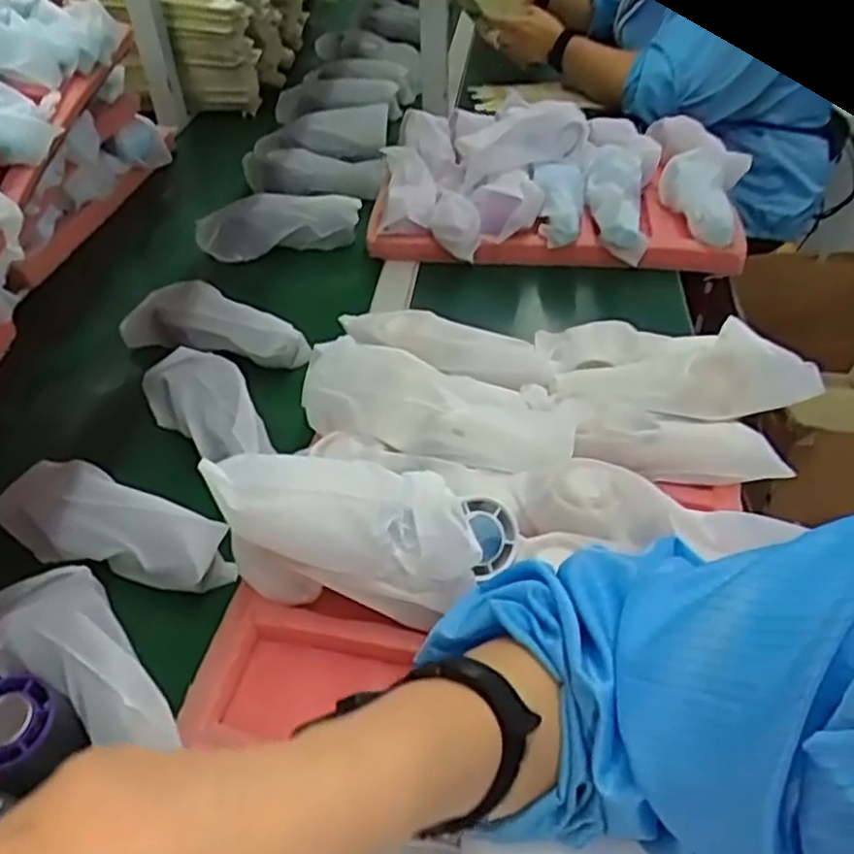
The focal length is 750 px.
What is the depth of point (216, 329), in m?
0.712
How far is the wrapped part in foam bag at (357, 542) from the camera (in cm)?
45.9
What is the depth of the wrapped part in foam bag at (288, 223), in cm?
88.2
